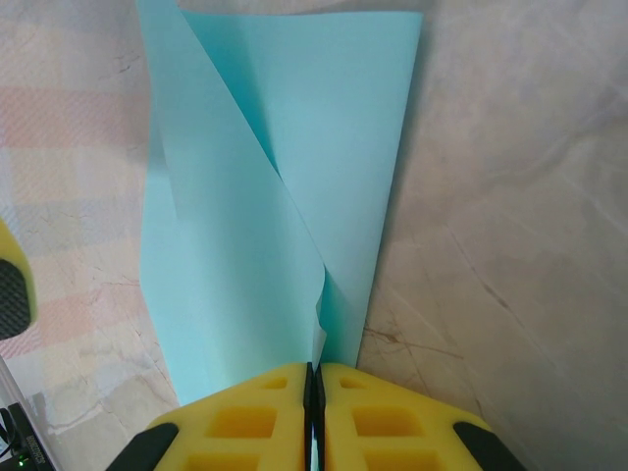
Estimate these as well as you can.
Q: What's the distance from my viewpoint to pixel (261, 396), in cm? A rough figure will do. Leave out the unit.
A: 7
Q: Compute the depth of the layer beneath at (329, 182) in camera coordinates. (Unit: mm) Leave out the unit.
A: 81
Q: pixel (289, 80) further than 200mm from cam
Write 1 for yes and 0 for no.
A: 0
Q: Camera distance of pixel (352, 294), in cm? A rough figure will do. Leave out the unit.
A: 8
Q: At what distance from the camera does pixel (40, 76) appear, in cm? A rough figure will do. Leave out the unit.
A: 19
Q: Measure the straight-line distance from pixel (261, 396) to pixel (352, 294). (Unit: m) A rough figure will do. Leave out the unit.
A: 0.03
